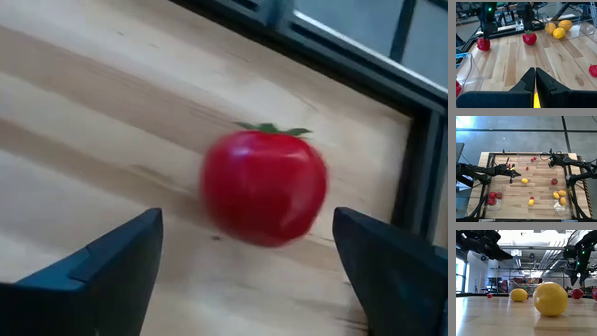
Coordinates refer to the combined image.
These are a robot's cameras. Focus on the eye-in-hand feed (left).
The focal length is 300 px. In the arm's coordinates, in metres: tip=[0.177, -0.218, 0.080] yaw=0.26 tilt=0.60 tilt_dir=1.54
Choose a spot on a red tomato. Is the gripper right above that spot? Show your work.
Red tomato: at (265, 185)
Going straight down, the gripper lands at: (224, 224)
Gap right in the picture ≈ 0.018 m
Gap up in the picture ≈ 0.020 m
Picture right, in the arm's axes = (cos(yaw), sin(yaw)) = (cos(0.26), sin(0.26)) = (0.966, 0.257)
Picture up, in the arm's axes = (-sin(yaw), cos(yaw)) = (-0.257, 0.966)
Move = gap right × picture right + gap up × picture up = 0.018 × (0.966, 0.257) + 0.020 × (-0.257, 0.966) = (0.012, 0.024) m
Goal = tip + move = (0.177, -0.218) + (0.012, 0.024) = (0.189, -0.194) m
Distance to move = √(0.012² + 0.024²) = 0.027 m
Lined up (within 0.02 m)? 0.027 ≥ 0.02, so no
